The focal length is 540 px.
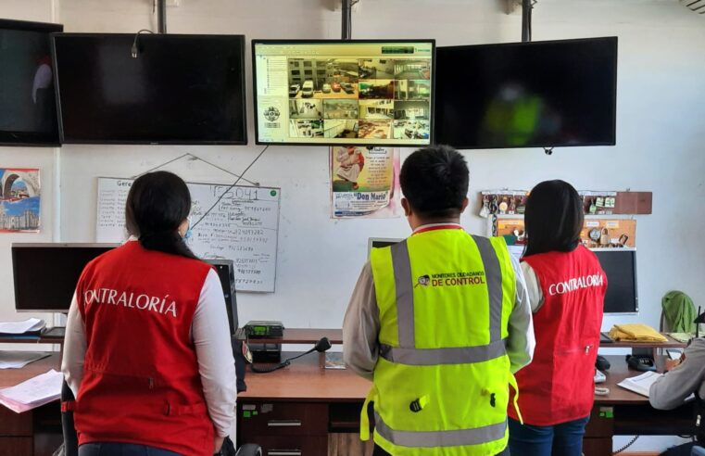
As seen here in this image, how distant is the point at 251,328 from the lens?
2639 mm

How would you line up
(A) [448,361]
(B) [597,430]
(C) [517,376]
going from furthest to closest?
1. (B) [597,430]
2. (C) [517,376]
3. (A) [448,361]

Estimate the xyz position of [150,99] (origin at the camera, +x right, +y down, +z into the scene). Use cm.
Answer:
(-109, -69, 289)

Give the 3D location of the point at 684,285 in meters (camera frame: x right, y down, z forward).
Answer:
(2.05, 0.35, 3.31)

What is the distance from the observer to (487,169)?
128 inches

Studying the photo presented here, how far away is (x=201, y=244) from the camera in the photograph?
3.22 meters

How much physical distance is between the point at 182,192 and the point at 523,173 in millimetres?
2381

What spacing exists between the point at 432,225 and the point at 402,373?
362 millimetres

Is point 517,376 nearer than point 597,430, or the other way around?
point 517,376

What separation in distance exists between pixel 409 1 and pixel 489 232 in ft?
4.77

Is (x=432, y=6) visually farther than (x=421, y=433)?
Yes

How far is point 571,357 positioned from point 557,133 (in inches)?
58.9

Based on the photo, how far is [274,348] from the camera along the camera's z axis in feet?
8.64

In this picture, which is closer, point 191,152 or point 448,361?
point 448,361

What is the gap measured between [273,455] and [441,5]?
2.60 metres

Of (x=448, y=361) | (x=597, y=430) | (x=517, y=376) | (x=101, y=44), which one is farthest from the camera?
(x=101, y=44)

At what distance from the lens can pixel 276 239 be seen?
3219 millimetres

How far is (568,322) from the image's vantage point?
170cm

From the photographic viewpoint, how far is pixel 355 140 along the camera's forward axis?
2.94 metres

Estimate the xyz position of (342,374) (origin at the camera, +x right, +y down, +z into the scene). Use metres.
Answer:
(-0.05, 0.67, 2.45)

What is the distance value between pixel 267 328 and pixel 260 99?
125cm

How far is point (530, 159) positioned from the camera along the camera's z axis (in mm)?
3252

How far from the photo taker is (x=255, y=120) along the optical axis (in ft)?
9.77
